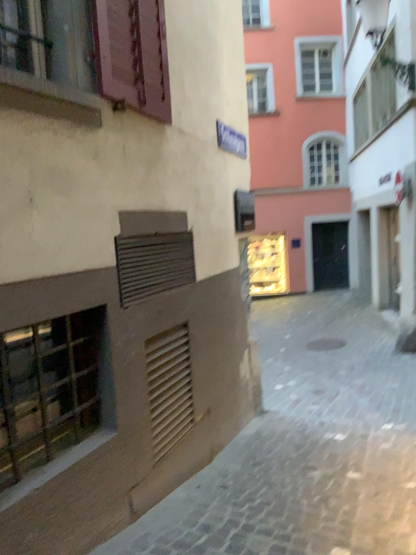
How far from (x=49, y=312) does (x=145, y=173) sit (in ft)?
3.42

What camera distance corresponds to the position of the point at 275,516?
2.56 m

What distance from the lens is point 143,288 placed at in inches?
104

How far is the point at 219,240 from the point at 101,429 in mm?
1846

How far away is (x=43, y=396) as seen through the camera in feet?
6.97

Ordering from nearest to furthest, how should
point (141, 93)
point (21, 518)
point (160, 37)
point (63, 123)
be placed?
point (21, 518)
point (63, 123)
point (141, 93)
point (160, 37)

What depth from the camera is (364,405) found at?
4676 mm

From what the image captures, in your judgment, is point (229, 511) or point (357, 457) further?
point (357, 457)

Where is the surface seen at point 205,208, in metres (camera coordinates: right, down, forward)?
(-0.01, -0.48, 3.50)

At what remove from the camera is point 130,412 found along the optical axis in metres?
2.45

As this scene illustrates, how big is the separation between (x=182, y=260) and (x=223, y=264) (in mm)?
794

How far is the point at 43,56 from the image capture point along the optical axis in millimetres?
2234

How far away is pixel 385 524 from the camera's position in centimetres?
251

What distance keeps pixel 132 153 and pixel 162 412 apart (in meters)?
1.53

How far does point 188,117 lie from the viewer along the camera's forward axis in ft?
10.6

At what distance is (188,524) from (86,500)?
23.5 inches

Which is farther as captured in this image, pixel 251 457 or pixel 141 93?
pixel 251 457

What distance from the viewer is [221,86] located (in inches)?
153

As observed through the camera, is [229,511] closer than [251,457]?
Yes

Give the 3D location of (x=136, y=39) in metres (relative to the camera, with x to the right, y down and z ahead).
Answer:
(-0.39, -1.28, 2.53)

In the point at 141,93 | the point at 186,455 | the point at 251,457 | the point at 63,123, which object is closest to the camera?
the point at 63,123

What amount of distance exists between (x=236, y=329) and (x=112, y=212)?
1.97m

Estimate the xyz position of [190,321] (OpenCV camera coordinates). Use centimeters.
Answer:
(-11, 34, 315)
